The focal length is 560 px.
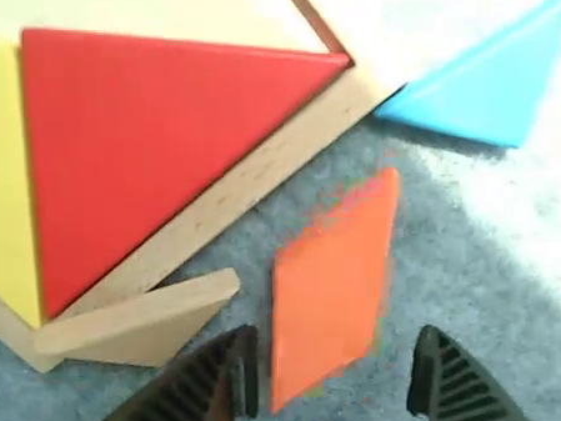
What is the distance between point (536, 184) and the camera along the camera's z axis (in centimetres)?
13.9

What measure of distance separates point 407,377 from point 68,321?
92 millimetres

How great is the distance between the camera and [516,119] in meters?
0.125

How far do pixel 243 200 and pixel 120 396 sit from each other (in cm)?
7.2

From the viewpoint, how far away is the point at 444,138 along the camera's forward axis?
136 millimetres

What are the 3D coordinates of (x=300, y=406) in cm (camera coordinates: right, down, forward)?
(0.6, 5.6, 16.0)

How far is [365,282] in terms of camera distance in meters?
0.137

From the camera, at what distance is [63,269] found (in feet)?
0.448

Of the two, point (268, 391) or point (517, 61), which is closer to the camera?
point (517, 61)

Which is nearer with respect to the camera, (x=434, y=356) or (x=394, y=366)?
(x=434, y=356)

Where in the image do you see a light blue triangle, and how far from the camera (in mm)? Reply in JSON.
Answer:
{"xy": [490, 76], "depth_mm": 122}

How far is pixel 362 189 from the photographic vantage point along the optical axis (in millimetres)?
136

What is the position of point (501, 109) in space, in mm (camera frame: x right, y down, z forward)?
(49, -22, 124)

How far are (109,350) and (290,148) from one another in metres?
0.069

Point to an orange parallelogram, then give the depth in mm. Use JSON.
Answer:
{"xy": [334, 286], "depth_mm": 137}

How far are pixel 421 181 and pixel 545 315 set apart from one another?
0.052 metres

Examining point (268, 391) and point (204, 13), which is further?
point (268, 391)

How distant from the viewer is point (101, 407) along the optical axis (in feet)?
0.527

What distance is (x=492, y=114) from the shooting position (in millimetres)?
125

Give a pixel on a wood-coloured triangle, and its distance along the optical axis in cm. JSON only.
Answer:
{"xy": [134, 320], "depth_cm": 14.1}
